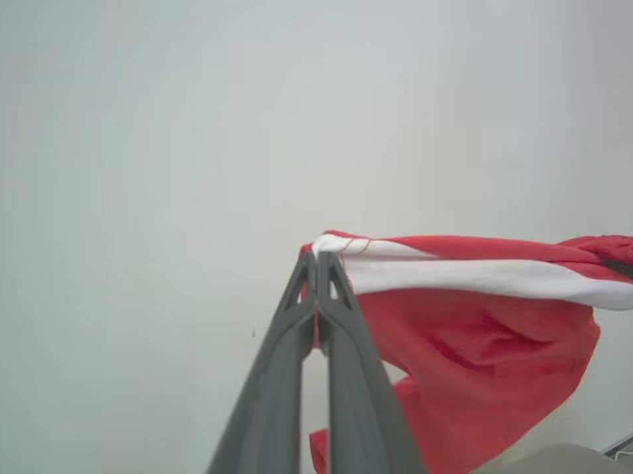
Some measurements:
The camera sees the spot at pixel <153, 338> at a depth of 13.8 in.
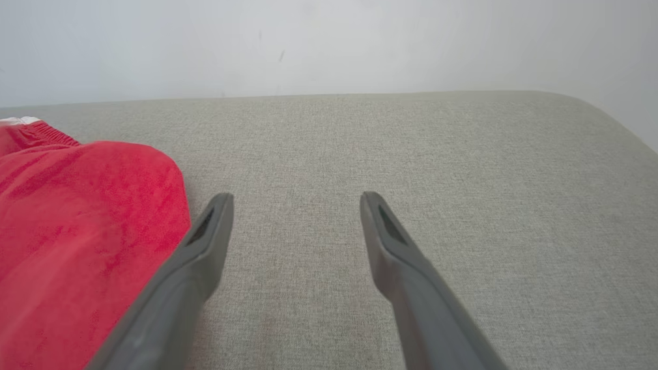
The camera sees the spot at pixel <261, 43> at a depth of 19.8 in.
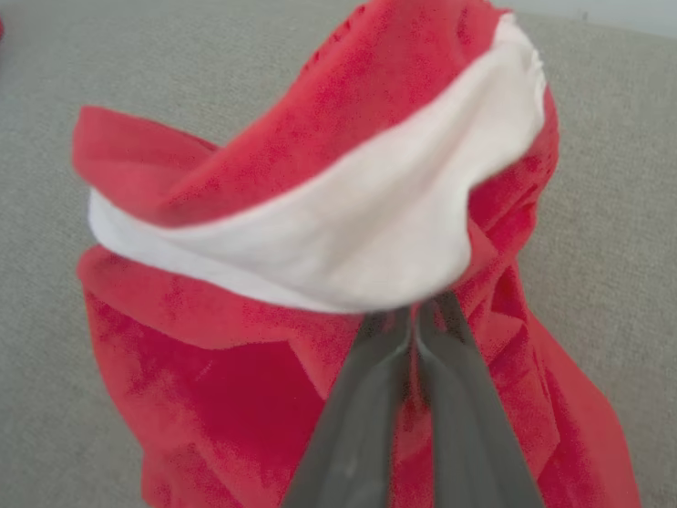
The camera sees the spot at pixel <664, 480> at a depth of 5.7 in.
